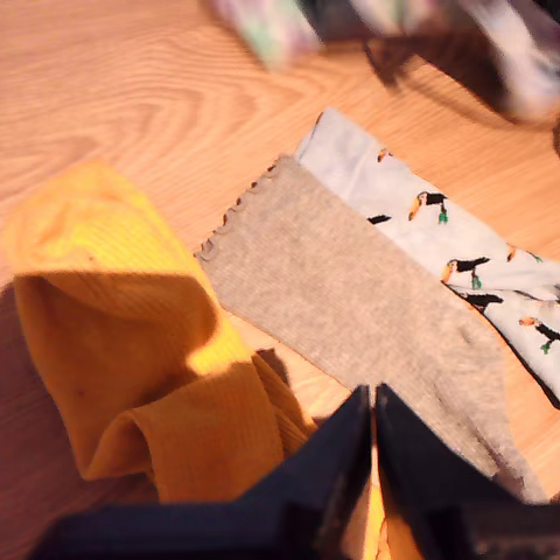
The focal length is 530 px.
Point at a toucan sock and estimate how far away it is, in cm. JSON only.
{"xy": [522, 303], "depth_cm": 30.9}
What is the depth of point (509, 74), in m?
0.343
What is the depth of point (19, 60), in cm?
26.7
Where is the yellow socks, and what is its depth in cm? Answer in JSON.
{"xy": [126, 338], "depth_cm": 22.1}
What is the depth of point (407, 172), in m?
0.300
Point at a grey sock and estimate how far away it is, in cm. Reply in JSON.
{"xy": [347, 316], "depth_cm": 26.3}
